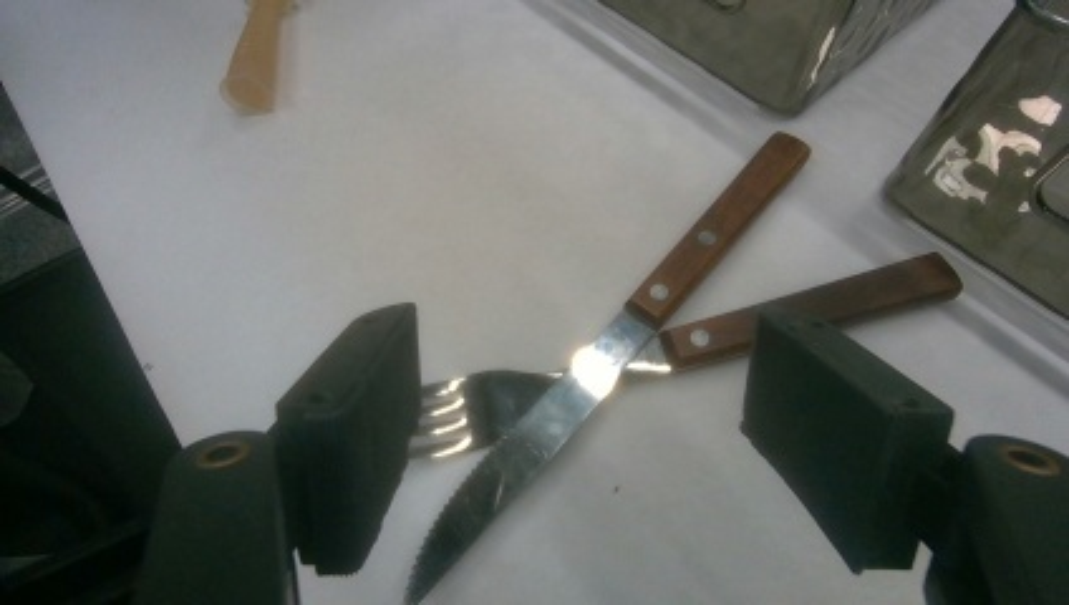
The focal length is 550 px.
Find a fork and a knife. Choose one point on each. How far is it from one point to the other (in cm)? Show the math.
Fork: pixel (477, 404), depth ~ 17.4 cm
Knife: pixel (510, 467), depth ~ 16.1 cm
Offset across the image ~ 1.9 cm
Depth offset = 17.4 - 16.1 = 1.3 cm
Straight-line distance = sqrt(offset across the image**2 + depth offset**2) = sqrt(1.9**2 + 1.3**2) = 2.3 cm
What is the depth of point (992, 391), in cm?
16.7
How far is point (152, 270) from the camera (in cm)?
20.8
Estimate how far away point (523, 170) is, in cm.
21.8
